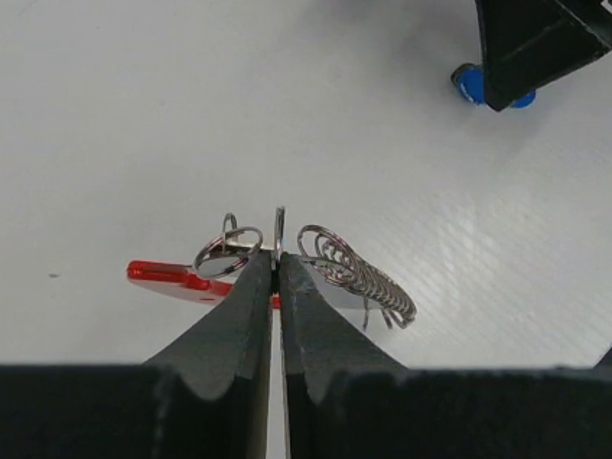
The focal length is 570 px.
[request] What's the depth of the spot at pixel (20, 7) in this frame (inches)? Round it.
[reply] approx. 16 in
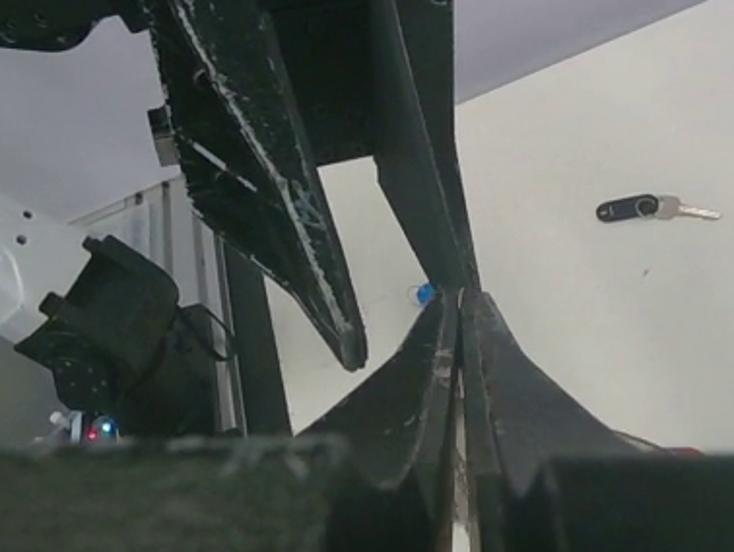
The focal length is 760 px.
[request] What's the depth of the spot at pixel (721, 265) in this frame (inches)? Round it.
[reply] approx. 20 in
